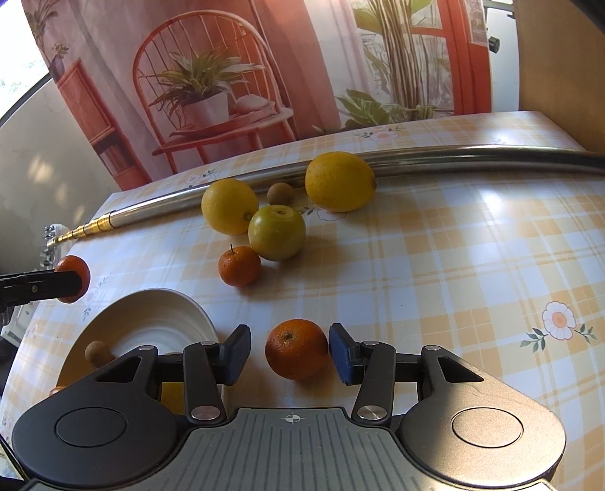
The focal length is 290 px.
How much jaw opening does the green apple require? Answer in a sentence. The width across the green apple works out to 4.6 cm.
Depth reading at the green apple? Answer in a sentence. The estimated depth of the green apple from the camera is 21.8 cm.
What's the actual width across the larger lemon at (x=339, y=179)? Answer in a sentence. The real width of the larger lemon at (x=339, y=179) is roughly 6.1 cm.
